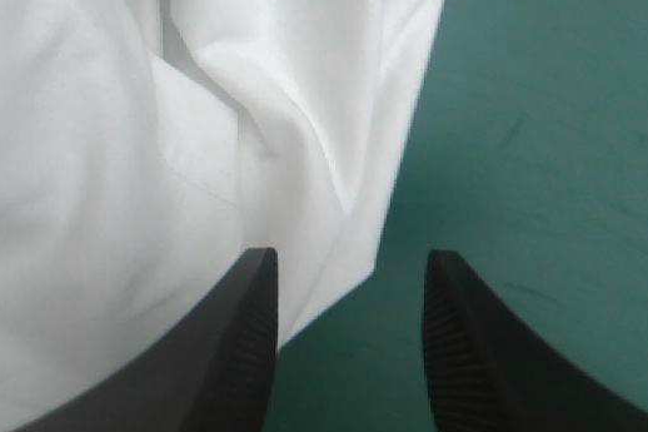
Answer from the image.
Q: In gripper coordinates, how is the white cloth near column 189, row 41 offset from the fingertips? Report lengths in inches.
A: 1.6in to the left, then 1.6in up, then 2.0in forward
